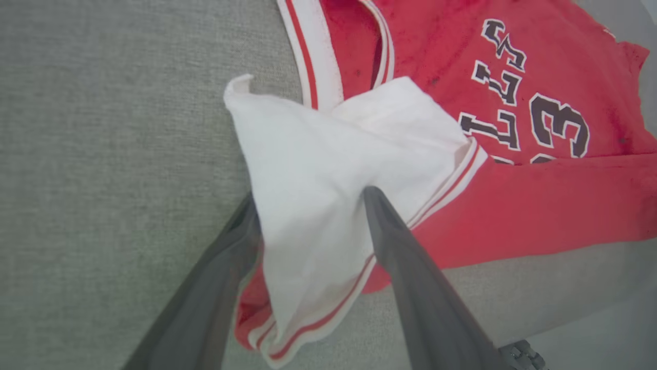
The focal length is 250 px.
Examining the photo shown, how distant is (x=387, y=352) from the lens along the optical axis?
0.492ft

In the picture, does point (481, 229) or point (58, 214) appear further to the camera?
point (481, 229)

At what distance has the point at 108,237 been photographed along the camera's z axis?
107 millimetres

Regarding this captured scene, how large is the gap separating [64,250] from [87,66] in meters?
0.082

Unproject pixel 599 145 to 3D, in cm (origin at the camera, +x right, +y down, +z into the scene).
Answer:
(26.0, -2.8, 22.7)

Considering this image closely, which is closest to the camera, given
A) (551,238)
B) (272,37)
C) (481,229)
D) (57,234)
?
(57,234)

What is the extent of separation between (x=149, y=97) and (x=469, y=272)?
22.0cm

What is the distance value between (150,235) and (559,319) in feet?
1.071

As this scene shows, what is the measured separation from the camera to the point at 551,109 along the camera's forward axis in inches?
8.19

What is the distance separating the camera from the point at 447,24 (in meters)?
0.172

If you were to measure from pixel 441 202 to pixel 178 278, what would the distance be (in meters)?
0.142

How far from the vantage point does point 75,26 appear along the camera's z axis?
109 mm

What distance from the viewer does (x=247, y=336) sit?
0.389ft

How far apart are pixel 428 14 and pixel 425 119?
81mm

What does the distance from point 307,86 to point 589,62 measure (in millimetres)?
299

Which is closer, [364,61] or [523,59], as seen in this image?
[364,61]

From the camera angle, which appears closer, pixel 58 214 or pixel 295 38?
pixel 58 214

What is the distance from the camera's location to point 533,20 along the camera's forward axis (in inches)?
8.57

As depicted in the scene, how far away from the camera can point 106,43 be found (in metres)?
0.113

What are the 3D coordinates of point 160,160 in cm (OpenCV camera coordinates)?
(-7.7, -0.7, 11.5)

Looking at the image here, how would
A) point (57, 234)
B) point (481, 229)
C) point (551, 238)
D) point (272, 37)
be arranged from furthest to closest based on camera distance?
point (551, 238) → point (481, 229) → point (272, 37) → point (57, 234)

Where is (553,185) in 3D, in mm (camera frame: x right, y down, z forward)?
(183, 8, 199)

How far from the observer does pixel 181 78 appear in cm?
12.1
